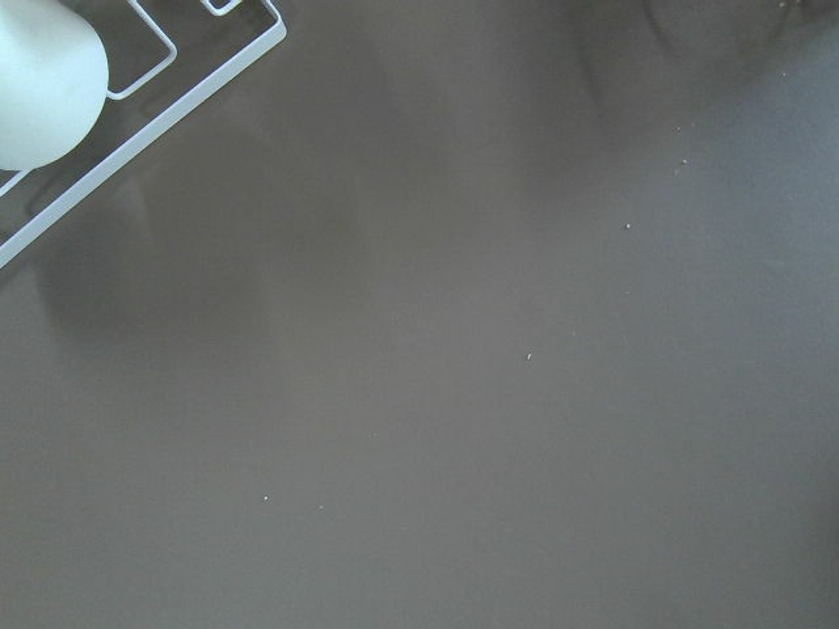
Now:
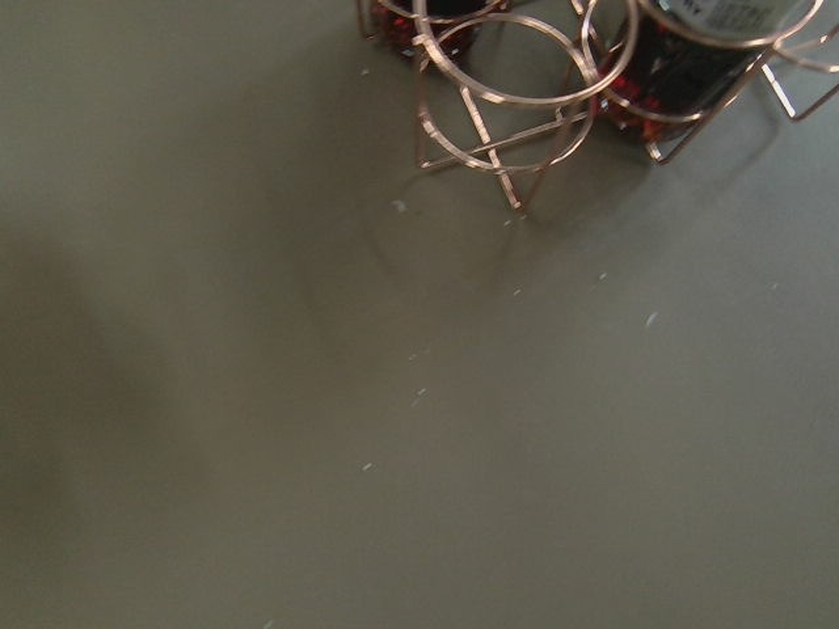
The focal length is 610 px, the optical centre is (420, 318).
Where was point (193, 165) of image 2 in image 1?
out of view
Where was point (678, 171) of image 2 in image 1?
out of view
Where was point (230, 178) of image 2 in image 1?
out of view
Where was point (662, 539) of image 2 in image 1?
out of view
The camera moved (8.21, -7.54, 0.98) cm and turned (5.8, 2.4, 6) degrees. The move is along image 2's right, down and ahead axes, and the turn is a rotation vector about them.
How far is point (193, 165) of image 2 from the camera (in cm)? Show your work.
In image 1: out of view, so can't triangulate
Depth ~ 33.6 cm
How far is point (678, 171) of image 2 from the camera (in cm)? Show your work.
In image 1: out of view, so can't triangulate
Depth ~ 32.8 cm
